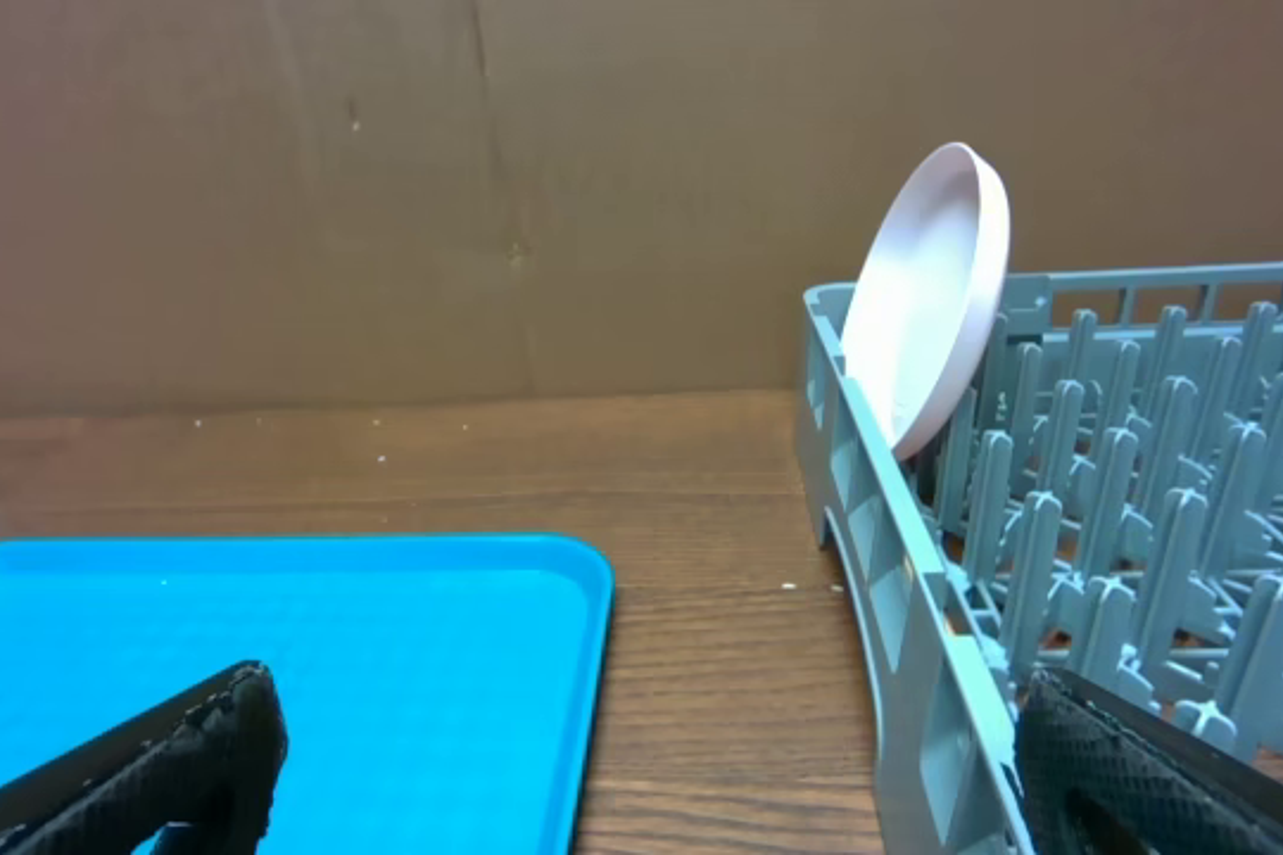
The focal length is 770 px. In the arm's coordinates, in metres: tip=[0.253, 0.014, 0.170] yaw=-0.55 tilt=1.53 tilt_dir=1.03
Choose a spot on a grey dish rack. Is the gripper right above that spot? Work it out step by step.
Grey dish rack: pixel (1262, 630)
Going straight down, the gripper lands: below the image
Gap right in the image ≈ 0.183 m
Gap up in the image ≈ 0.115 m
Image right, in the arm's axes = (cos(yaw), sin(yaw)) = (cos(-0.55), sin(-0.55)) = (0.853, -0.523)
Image up, in the arm's axes = (-sin(yaw), cos(yaw)) = (0.523, 0.853)
Move = gap right * image right + gap up * image up = 0.183 * (0.853, -0.523) + 0.115 * (0.523, 0.853) = (0.216, 0.002) m
Target = tip + move = (0.253, 0.014) + (0.216, 0.002) = (0.469, 0.016) m
Distance to move = sqrt(0.216^2 + 0.002^2) = 0.216 m
Lined up (within 0.02 m)? 0.216 >= 0.02, so no
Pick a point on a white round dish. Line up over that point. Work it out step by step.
White round dish: pixel (920, 319)
Going straight down, the gripper lands: below the image
Gap right in the image ≈ 0.154 m
Gap up in the image ≈ 0.374 m
Image right, in the arm's axes = (cos(yaw), sin(yaw)) = (cos(-0.55), sin(-0.55)) = (0.853, -0.523)
Image up, in the arm's axes = (-sin(yaw), cos(yaw)) = (0.523, 0.853)
Move = gap right * image right + gap up * image up = 0.154 * (0.853, -0.523) + 0.374 * (0.523, 0.853) = (0.327, 0.238) m
Target = tip + move = (0.253, 0.014) + (0.327, 0.238) = (0.580, 0.252) m
Distance to move = sqrt(0.327^2 + 0.238^2) = 0.404 m
Lined up to begin with (within 0.02 m)? 0.404 >= 0.02, so no
